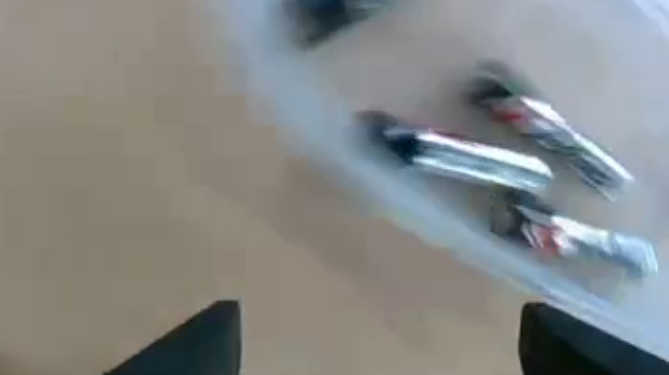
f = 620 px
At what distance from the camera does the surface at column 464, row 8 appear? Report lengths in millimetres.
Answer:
The surface at column 464, row 8 has a depth from the camera of 139 millimetres.
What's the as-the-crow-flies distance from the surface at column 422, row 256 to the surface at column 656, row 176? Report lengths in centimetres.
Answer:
The direct distance between the surface at column 422, row 256 and the surface at column 656, row 176 works out to 6.5 centimetres.
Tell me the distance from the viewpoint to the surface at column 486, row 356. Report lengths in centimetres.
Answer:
The estimated depth of the surface at column 486, row 356 from the camera is 14.0 centimetres.
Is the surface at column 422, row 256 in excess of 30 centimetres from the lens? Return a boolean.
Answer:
False
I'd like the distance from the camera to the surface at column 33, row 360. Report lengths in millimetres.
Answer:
The distance from the camera to the surface at column 33, row 360 is 114 millimetres.
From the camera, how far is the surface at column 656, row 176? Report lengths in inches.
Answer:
The distance between the lens and the surface at column 656, row 176 is 6.0 inches.
